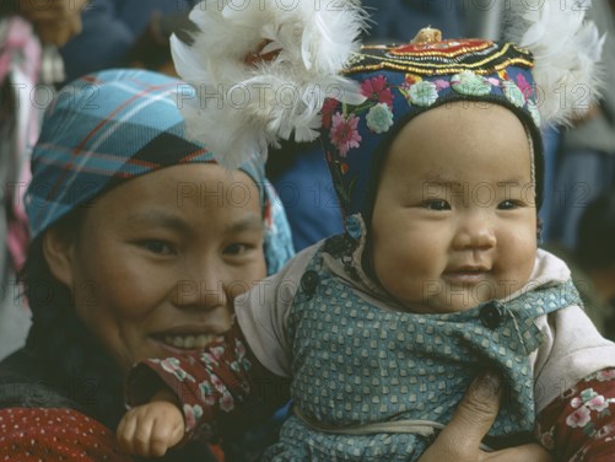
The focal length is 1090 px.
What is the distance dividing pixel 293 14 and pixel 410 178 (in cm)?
37

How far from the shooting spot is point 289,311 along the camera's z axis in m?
2.20

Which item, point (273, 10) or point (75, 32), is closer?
point (273, 10)

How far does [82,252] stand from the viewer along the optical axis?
2.56m

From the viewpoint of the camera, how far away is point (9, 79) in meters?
3.64

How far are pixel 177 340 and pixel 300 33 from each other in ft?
2.70

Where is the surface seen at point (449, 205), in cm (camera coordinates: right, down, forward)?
(26, -5, 197)

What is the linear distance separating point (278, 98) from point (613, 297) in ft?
11.4

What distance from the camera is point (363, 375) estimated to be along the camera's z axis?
201 cm

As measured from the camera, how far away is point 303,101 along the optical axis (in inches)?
79.2

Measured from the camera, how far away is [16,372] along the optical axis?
2.38 m

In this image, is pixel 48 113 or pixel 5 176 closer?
pixel 48 113

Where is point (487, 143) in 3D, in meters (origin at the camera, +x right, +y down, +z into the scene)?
(0.32, -0.16, 1.96)

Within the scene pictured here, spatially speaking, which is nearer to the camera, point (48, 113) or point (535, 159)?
point (535, 159)

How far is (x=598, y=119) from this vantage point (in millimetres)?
6170

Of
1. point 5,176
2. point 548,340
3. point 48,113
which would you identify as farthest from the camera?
point 5,176

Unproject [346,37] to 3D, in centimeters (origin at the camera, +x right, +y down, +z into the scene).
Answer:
(7, -36, 203)

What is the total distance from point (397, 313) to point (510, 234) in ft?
0.83

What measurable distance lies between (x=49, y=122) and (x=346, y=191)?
3.22 ft

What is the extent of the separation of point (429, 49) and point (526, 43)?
235 mm

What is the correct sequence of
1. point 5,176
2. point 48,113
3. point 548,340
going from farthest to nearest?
point 5,176 → point 48,113 → point 548,340

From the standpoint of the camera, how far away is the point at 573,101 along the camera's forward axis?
222 centimetres

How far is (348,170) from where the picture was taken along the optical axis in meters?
2.09
